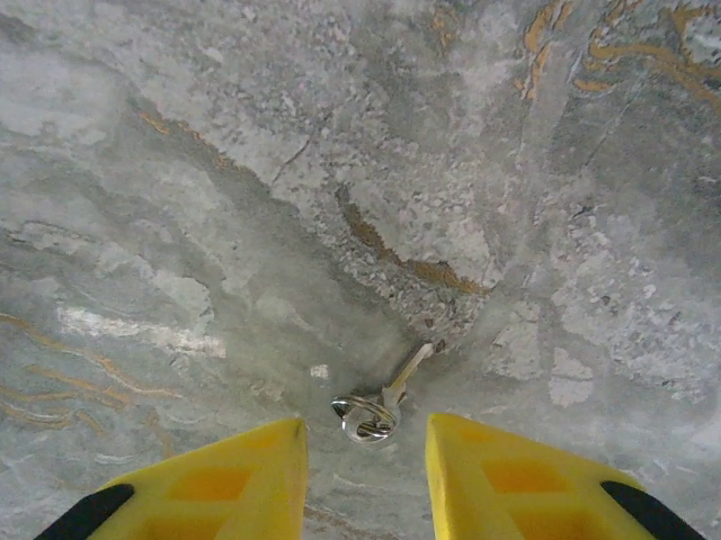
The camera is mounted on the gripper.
fingertips—the silver key at column 372, row 416 distance? No need to be exact.
13 mm from the fingertips.

